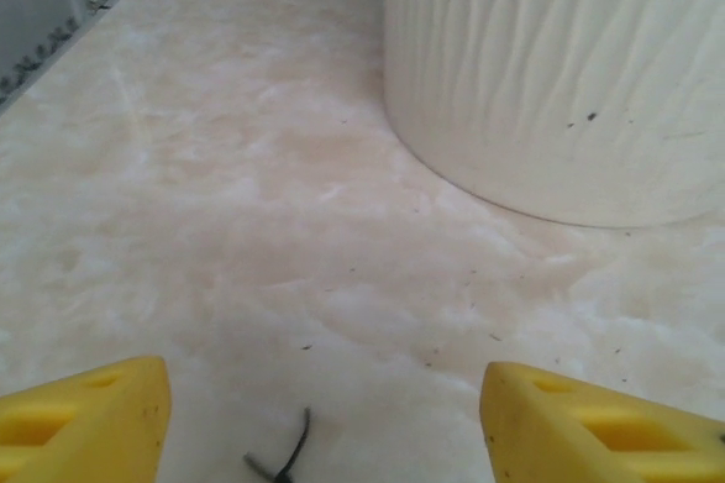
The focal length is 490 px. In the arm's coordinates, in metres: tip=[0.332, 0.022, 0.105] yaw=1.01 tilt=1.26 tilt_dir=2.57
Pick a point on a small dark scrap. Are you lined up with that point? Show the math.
Small dark scrap: at (287, 465)
Going straight down, the gripper lands: below the image
Offset right in the image ≈ -0.011 m
Offset up in the image ≈ 0.014 m
Image right, in the arm's axes = (cos(yaw), sin(yaw)) = (cos(1.01), sin(1.01)) = (0.532, 0.847)
Image up, in the arm's axes = (-sin(yaw), cos(yaw)) = (-0.847, 0.532)
Move = offset right * image right + offset up * image up = -0.011 * (0.532, 0.847) + 0.014 * (-0.847, 0.532) = (-0.018, -0.002) m
Goal = tip + move = (0.332, 0.022) + (-0.018, -0.002) = (0.314, 0.020) m
Distance to move = sqrt((-0.018)^2 + (-0.002)^2) = 0.018 m
Lined up (within 0.02 m)? 0.018 < 0.02, so yes
